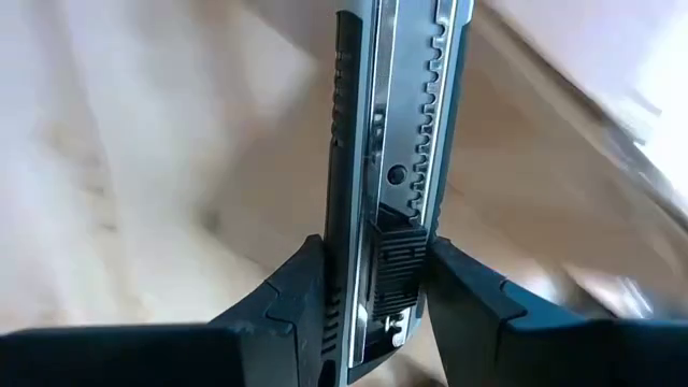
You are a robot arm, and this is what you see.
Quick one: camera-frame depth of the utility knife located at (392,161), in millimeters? About 87 mm.
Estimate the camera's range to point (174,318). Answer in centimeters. About 25.7 cm.
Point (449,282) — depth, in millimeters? About 81 mm.
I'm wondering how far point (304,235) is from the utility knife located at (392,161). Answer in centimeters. About 20.7 cm.
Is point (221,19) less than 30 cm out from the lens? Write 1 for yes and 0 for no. 1
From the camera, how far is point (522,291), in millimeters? About 69 mm.
